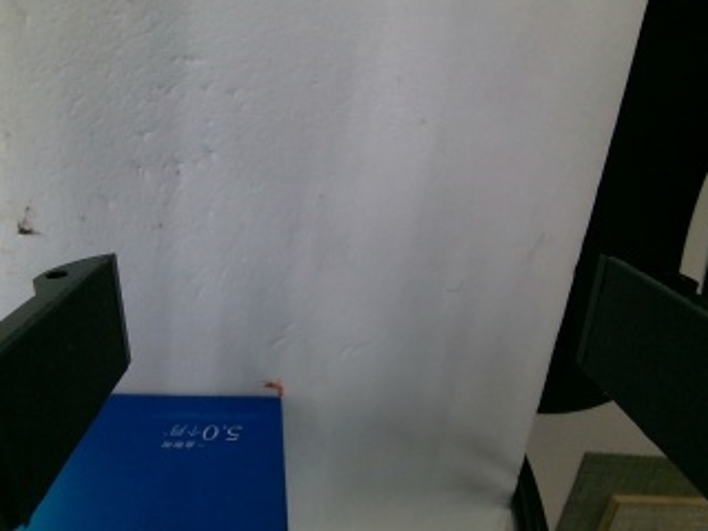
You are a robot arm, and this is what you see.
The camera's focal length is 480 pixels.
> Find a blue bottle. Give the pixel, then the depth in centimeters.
Can't see any blue bottle
> Find a blue box. Give the pixel, then the depth in centimeters.
column 182, row 459, 19.2 cm
> Need depth of the point at column 337, row 87 from the camera. In centimeters, please.
Roughly 19.8 cm
